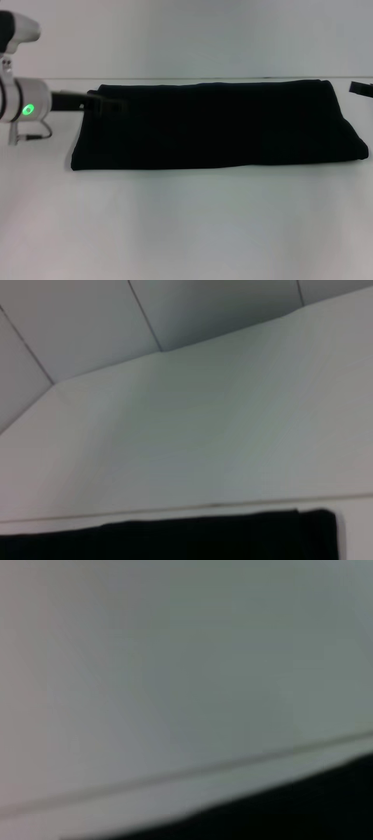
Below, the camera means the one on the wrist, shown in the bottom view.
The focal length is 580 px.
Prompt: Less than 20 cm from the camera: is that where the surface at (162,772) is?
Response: no

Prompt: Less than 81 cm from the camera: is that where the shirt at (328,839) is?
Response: yes

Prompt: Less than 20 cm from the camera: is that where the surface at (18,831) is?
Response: no

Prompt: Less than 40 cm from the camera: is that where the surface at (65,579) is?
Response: no

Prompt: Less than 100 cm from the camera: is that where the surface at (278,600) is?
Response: yes

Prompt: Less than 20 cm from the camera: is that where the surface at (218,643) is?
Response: no

